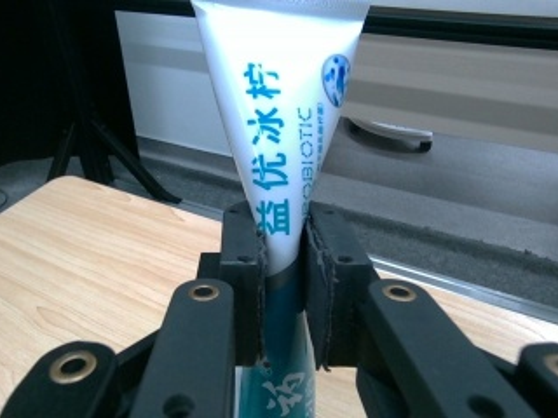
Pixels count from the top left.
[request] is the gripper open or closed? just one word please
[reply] closed
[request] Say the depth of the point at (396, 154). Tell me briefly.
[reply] 69.1 in, roughly.
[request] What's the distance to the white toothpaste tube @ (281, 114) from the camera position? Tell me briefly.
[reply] Maybe 3.3 in.
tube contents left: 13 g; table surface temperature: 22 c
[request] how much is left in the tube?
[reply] there's 13 g left in the tube.
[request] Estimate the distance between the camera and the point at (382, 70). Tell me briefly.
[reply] Roughly 47.1 in.
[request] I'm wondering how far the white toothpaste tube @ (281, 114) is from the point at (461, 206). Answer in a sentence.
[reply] I get 60.4 in.
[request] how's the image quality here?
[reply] it's a bit soft and grainy, but the big lettering is still readable.
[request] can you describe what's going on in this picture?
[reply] a black gripper is holding a white and teal tube with chinese writing on it, upright over a light wood tabletop. behind the table there's a grey floor, some black legs on the left and pale panels further back.
